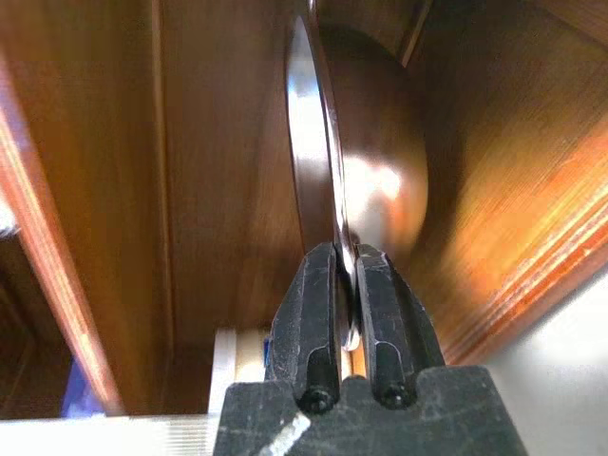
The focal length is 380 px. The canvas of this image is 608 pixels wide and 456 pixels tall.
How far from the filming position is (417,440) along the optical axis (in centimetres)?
5.4

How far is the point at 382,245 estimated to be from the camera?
0.129 m

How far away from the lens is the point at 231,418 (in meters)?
0.058

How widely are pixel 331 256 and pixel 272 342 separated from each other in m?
0.031

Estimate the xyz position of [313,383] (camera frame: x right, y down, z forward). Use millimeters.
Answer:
(2, 28, 65)

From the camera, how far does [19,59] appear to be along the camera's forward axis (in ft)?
0.332

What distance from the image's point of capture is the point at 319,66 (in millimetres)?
105

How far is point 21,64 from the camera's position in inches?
4.01

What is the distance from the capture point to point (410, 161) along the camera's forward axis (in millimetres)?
134

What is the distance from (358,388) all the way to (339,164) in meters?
0.061

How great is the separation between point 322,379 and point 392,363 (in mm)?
13

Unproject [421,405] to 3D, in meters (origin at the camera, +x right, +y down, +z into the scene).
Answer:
(0.018, 0.028, 0.057)

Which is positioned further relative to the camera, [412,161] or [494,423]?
[412,161]

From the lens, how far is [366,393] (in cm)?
6.0

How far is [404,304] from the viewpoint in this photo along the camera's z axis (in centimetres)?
8.1

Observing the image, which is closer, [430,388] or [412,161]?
[430,388]

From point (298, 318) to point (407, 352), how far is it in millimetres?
23

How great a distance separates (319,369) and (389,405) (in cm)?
1.4

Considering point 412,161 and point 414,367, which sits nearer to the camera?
point 414,367

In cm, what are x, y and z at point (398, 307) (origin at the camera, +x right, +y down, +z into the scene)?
(2.1, 1.8, 7.9)

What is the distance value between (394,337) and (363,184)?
59 mm
